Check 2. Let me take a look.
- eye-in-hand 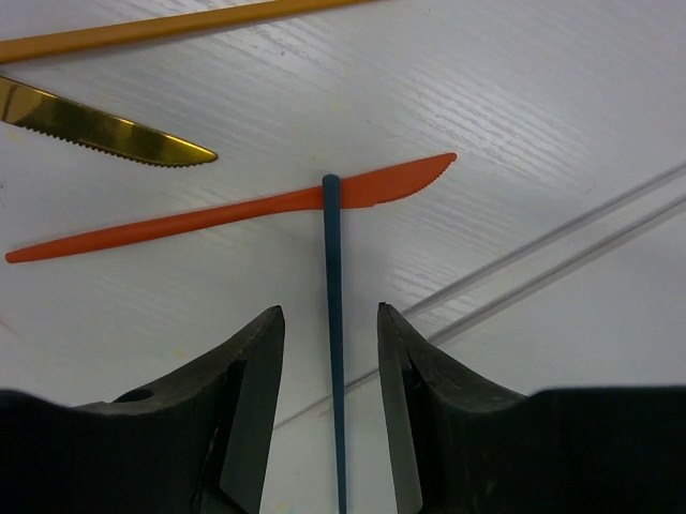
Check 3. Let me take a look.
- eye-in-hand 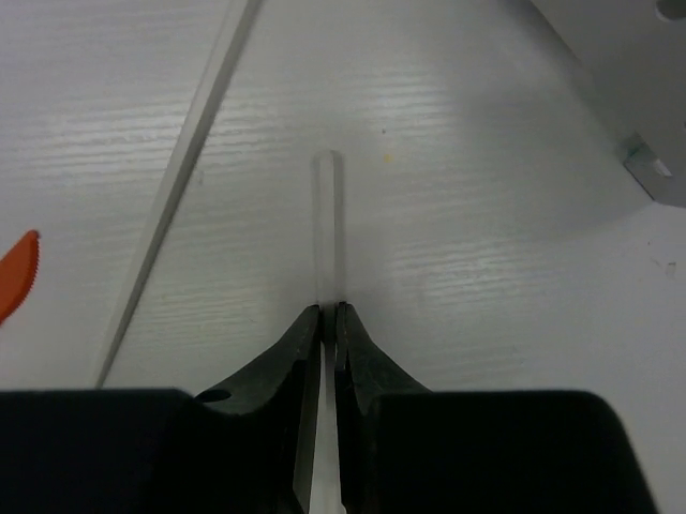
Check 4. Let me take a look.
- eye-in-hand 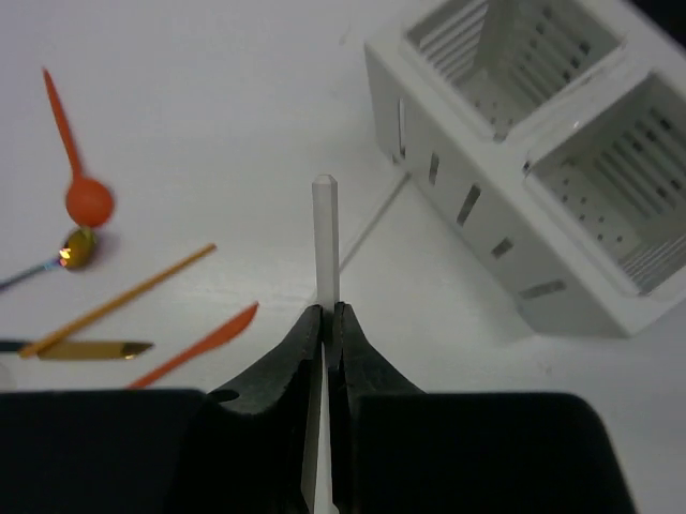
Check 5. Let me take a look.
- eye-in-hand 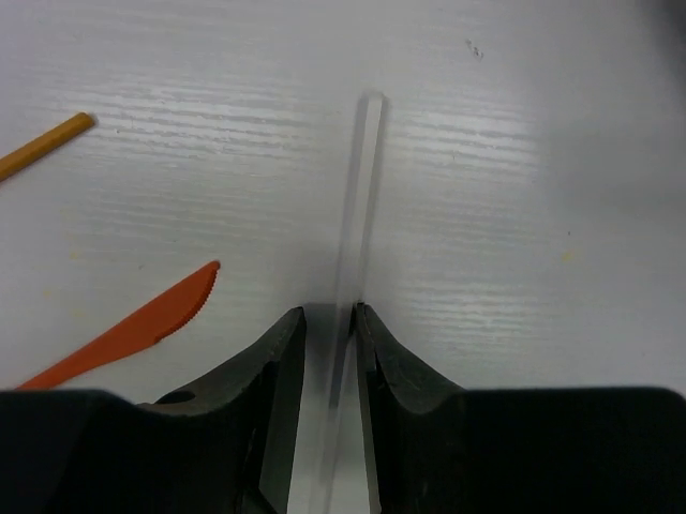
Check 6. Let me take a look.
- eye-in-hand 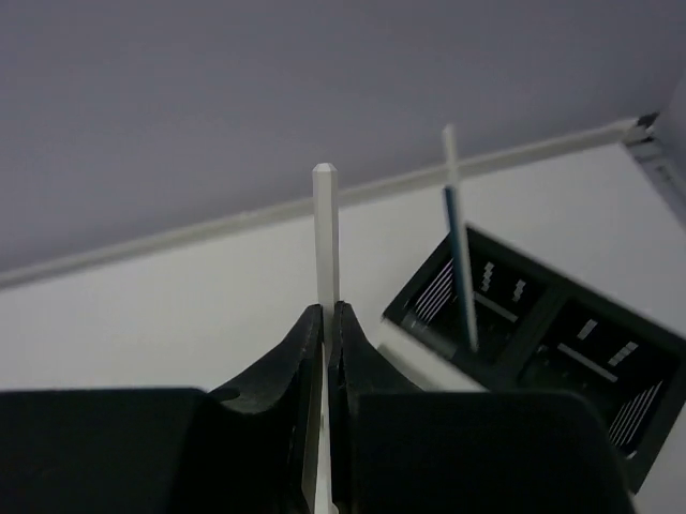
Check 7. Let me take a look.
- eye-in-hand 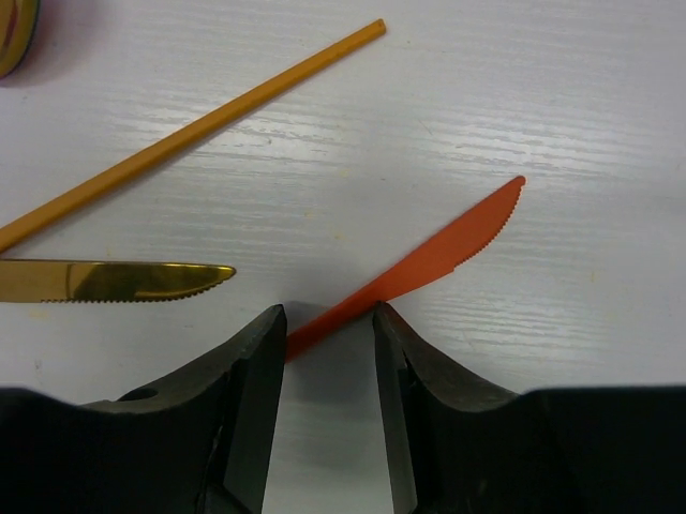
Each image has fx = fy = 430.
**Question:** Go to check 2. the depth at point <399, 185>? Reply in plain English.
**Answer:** From the lens, point <399, 185> is about 17.1 cm away.

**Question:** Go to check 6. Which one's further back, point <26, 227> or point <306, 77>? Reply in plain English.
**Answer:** Comparing point <306, 77> and point <26, 227>, the more distant object is point <26, 227>.

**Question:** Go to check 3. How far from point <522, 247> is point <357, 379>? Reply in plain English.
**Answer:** The actual distance between point <357, 379> and point <522, 247> is close to 9.2 cm.

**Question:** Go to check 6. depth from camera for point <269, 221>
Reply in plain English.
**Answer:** Point <269, 221> is at a depth of 57.6 cm.

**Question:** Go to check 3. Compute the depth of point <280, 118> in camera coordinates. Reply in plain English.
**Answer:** Along the camera's viewing axis, point <280, 118> is 13.4 cm out.

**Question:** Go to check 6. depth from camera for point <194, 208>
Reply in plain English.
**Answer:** Point <194, 208> sits 58.4 cm from the camera.

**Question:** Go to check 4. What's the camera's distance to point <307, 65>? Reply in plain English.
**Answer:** From where the picture was taken, point <307, 65> is about 36.3 cm away.

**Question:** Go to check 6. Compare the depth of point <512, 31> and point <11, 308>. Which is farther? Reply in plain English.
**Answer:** Checking point <512, 31> against point <11, 308>, the farther from the camera turns out to be point <11, 308>.

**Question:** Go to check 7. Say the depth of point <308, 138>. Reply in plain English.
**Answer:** Seen from the camera, point <308, 138> lies at a depth of 13.9 cm.

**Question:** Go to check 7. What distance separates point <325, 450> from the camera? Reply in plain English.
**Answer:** The distance from the camera to point <325, 450> is 16.0 cm.

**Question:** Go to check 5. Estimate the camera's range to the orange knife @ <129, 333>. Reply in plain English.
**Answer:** The picture puts the orange knife @ <129, 333> at a depth of 15.2 cm.

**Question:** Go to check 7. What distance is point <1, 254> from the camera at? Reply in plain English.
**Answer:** By my estimate, point <1, 254> is 14.9 cm from the camera.

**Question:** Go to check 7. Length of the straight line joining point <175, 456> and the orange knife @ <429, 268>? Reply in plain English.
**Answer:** The real-world distance between point <175, 456> and the orange knife @ <429, 268> is approximately 10.7 cm.

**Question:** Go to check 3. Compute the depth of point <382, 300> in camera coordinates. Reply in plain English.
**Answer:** Point <382, 300> is at a depth of 15.0 cm.

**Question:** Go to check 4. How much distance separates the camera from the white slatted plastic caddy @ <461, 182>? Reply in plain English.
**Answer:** The camera is separated from the white slatted plastic caddy @ <461, 182> by 22.8 cm.

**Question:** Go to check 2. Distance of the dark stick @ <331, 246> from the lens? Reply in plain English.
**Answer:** The estimated depth of the dark stick @ <331, 246> from the camera is 17.7 cm.

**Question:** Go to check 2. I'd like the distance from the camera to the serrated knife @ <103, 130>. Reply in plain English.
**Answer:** The distance between the lens and the serrated knife @ <103, 130> is 15.8 cm.

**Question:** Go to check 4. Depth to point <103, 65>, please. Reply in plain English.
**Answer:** From where the picture was taken, point <103, 65> is about 39.5 cm away.

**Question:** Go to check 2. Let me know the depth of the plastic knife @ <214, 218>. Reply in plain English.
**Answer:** The plastic knife @ <214, 218> lies at roughly 17.2 cm from the camera.

